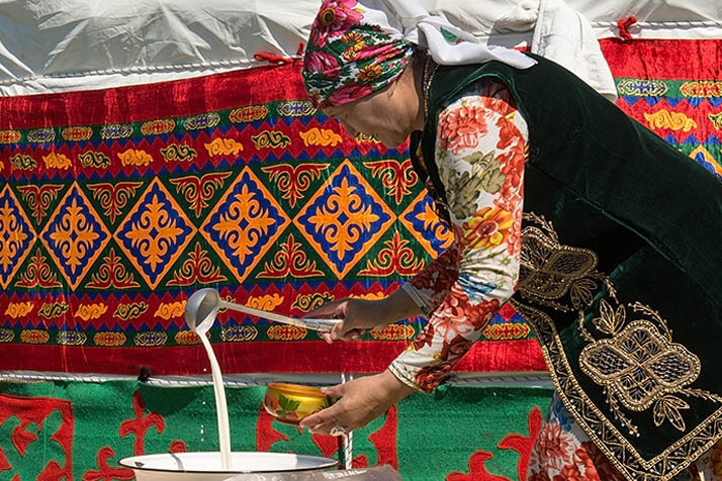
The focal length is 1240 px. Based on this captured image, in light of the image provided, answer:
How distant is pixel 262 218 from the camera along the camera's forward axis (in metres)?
3.93

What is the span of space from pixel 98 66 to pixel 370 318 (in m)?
2.13

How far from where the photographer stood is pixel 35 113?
4280 mm

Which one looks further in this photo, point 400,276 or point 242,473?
point 400,276

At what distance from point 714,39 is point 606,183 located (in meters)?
1.79

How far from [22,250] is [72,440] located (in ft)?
2.25

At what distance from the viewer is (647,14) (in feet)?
12.1

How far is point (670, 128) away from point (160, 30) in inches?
64.9

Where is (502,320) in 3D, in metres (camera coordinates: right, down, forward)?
(0.43, 0.24, 3.73)

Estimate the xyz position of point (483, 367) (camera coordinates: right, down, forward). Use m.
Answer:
(0.37, 0.38, 3.73)

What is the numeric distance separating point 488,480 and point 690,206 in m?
1.82

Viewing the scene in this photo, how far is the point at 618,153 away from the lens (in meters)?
2.09

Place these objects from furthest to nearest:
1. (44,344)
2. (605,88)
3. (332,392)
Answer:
(44,344), (605,88), (332,392)

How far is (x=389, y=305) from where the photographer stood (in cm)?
243

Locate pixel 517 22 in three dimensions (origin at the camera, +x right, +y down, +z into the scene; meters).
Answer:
(0.46, -0.64, 3.68)

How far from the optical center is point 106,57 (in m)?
4.18

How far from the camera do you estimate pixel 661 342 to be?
2072 millimetres

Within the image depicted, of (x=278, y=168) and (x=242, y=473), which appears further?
(x=278, y=168)

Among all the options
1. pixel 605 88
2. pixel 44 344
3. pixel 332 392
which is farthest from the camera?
pixel 44 344

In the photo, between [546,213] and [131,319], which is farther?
[131,319]

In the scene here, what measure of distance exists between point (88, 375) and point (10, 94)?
103cm

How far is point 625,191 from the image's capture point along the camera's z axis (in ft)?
6.81

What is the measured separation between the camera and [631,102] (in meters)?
3.69
